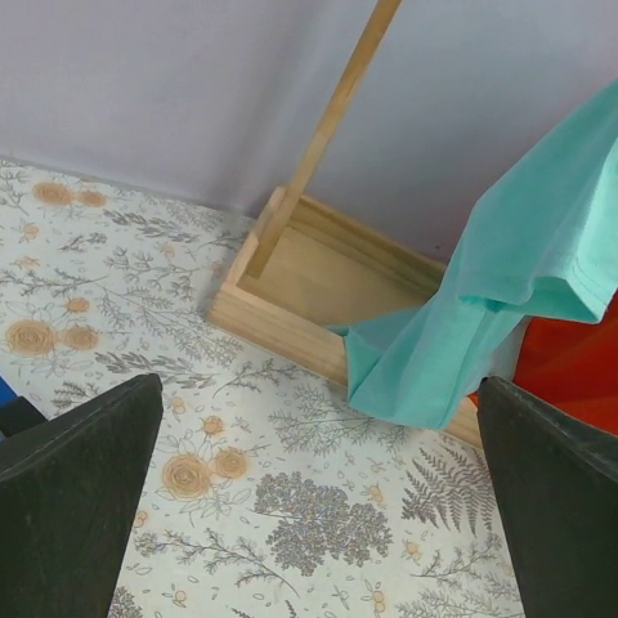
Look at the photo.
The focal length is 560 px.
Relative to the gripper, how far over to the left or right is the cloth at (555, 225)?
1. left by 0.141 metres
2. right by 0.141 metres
2
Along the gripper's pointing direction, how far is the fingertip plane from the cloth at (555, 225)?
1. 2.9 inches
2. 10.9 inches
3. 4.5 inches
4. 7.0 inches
4
